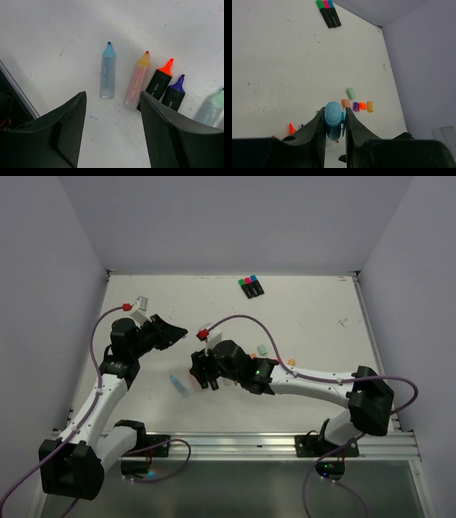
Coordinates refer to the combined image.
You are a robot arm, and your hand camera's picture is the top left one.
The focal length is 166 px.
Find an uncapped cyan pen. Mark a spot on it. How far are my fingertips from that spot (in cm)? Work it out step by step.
Where the fingertips would meet: pixel (112, 89), depth ≈ 14.9 cm
Uncapped cyan pen: pixel (108, 71), depth ≈ 29.8 cm
Ahead = object depth − fingertip depth = 29.8 − 14.9 = 14.9 cm
Right of the fingertips ≈ -1.0 cm
Down from the fingertips ≈ -1.5 cm
Total distance = √(ahead² + right² + down²) = √(14.9² + (-1.0)² + (-1.5)²) = 15.0 cm
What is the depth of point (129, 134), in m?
0.275
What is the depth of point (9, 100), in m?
0.319
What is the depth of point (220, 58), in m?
0.256
